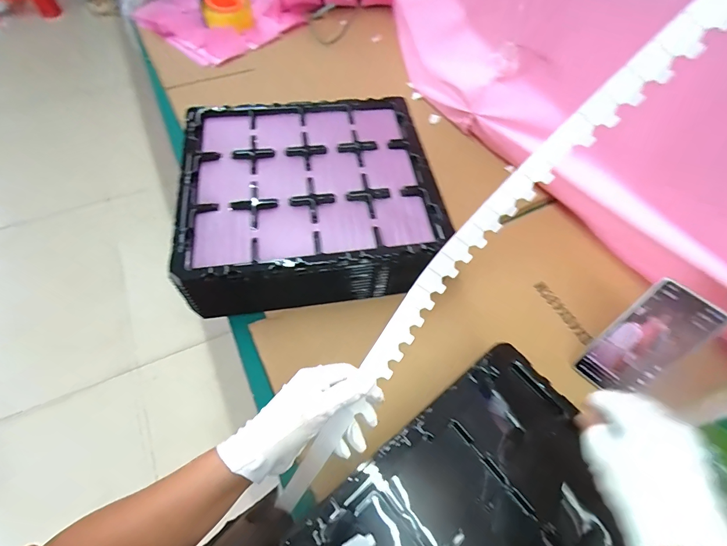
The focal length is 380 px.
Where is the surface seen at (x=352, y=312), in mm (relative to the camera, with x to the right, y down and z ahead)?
(-18, 61, 588)

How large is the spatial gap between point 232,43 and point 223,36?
0.026 m

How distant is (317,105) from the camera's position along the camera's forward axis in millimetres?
666

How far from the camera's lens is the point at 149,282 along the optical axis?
4.491 ft

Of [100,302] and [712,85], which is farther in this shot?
[100,302]

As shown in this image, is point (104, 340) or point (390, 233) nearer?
point (390, 233)

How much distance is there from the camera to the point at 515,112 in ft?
2.214

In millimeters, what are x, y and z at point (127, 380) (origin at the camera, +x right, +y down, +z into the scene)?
(-787, 359, 1266)

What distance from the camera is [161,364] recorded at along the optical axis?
1.298 m

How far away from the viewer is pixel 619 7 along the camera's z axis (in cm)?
53.1

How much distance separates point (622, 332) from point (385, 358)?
33.8cm

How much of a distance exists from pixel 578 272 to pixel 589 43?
1.144 ft

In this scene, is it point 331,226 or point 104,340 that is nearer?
point 331,226

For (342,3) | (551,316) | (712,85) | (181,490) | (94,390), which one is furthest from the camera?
(94,390)

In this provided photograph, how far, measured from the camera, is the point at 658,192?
521 millimetres

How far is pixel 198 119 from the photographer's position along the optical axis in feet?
2.073

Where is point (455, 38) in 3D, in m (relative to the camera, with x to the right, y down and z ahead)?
(0.176, -0.448, 0.728)

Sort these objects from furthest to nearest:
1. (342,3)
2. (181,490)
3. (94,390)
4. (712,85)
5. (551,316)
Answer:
1. (94,390)
2. (342,3)
3. (551,316)
4. (712,85)
5. (181,490)

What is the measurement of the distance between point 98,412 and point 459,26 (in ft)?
4.981

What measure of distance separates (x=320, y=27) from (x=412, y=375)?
928 mm

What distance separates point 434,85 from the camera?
2.664 feet

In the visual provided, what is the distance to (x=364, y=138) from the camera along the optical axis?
25.27 inches

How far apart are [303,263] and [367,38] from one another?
30.30 inches
